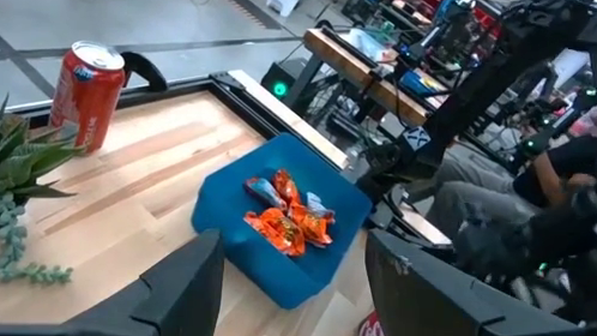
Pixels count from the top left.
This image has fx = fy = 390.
**Question:** camera view, up or down, to get the fingers pointed at the blue tray near <291, 279>
**Answer:** Down.

**Question:** How far should the end effector advance along its axis to be level with the blue tray near <291, 279> (cm)? A rough figure will do. Write numbers in words.
**Answer:** Twenty-seven centimetres.

